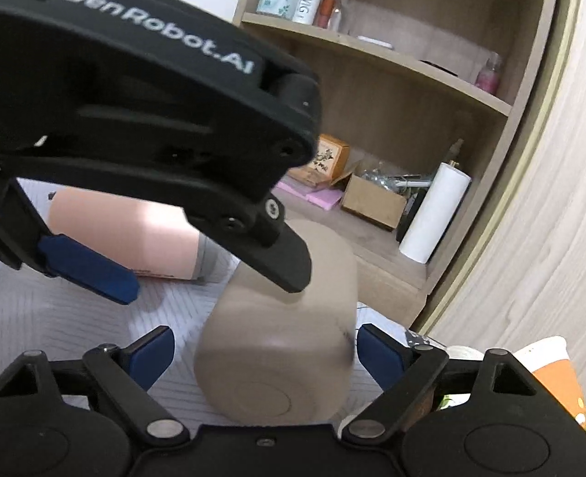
* **pink cup in view:** 1
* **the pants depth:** No pants visible
